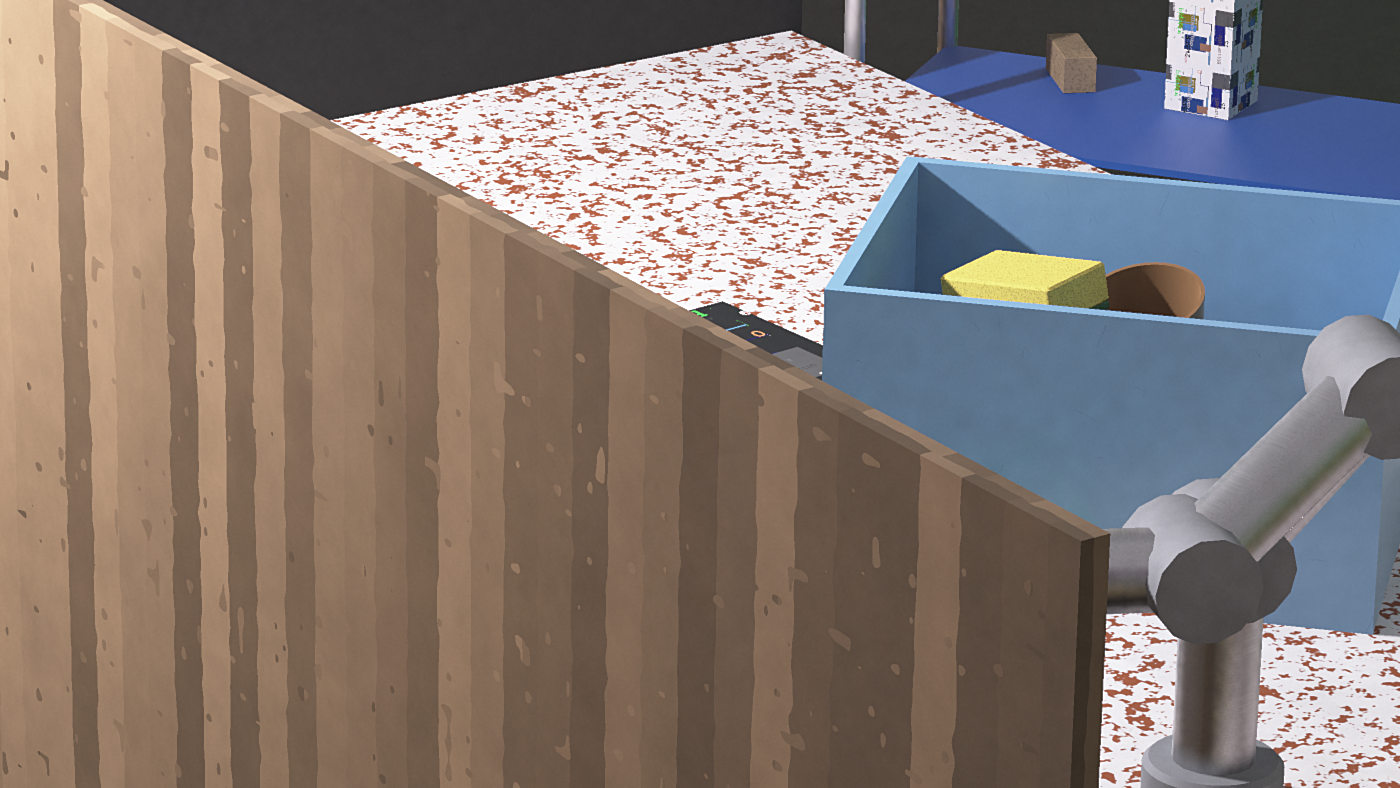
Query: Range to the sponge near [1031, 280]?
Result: The camera is 3.99 m from the sponge near [1031, 280].
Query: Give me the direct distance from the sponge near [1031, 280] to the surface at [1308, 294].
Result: Somewhere around 0.26 m.
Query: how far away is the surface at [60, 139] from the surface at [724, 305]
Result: My estimate is 0.74 m.
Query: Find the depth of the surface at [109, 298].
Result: The camera is 3.87 m from the surface at [109, 298].
